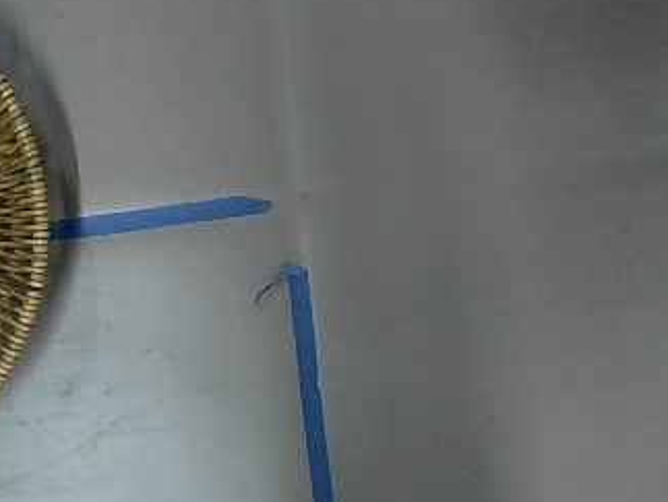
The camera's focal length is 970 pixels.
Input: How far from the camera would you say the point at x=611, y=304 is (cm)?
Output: I'd estimate 48.6cm.
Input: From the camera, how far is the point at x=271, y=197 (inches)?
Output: That's 18.5in.
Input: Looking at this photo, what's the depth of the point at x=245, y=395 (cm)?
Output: It's about 47.2cm away.
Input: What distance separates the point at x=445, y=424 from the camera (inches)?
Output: The depth is 19.0in.
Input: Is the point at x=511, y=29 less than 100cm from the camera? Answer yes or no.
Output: yes
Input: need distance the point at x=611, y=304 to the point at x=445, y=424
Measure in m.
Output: 0.099m
